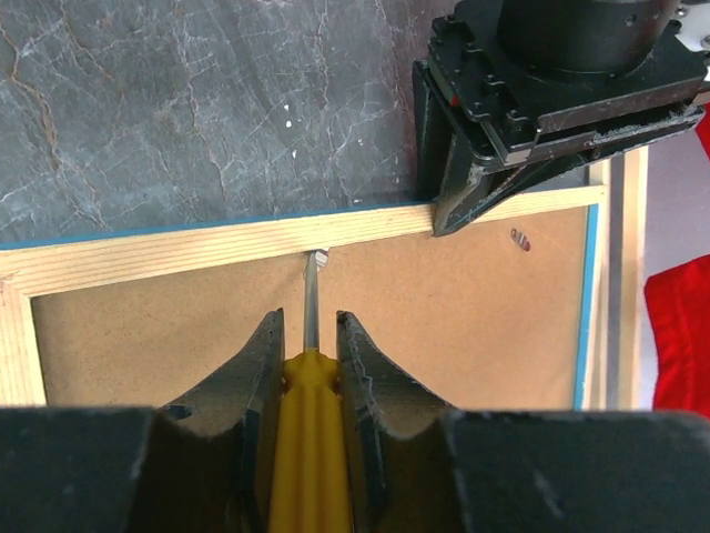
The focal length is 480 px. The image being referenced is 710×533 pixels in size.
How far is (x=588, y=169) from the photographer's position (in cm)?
42.0

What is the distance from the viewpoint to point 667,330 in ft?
1.203

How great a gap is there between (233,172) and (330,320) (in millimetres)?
86

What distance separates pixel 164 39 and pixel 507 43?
132mm

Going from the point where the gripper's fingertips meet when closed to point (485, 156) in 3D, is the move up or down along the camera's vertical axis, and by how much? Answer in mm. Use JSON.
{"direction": "up", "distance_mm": 60}

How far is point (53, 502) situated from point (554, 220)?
0.392m

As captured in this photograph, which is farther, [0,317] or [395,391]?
[0,317]

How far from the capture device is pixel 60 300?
0.505ft

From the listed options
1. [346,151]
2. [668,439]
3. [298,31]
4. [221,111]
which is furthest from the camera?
[346,151]

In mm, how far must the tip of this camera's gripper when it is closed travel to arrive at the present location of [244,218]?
79

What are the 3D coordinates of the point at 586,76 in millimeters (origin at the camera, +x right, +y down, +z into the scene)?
(84, -69, 181)

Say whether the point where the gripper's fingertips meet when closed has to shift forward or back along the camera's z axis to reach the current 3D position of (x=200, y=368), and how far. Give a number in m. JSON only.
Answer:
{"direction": "forward", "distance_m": 0.045}

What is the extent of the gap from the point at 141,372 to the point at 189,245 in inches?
2.04

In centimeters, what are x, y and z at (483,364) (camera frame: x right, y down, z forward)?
(8.7, 6.8, 33.7)

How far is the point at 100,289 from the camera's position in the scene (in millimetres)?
162

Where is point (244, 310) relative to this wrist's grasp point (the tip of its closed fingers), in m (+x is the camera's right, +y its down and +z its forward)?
(-0.035, 0.002, 0.057)

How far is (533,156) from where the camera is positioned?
19.4cm

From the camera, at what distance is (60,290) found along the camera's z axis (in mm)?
146

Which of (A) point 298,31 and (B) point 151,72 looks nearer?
(B) point 151,72

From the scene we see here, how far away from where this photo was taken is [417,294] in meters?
0.281

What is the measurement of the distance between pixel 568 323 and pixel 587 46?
294 millimetres

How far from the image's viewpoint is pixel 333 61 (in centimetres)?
23.1

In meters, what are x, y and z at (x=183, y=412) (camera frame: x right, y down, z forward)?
(-0.026, 0.022, 0.070)

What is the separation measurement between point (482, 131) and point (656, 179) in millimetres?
294

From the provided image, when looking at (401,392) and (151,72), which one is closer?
(401,392)

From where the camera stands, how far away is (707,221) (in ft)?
1.223

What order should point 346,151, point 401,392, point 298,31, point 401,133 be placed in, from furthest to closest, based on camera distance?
1. point 401,133
2. point 346,151
3. point 298,31
4. point 401,392
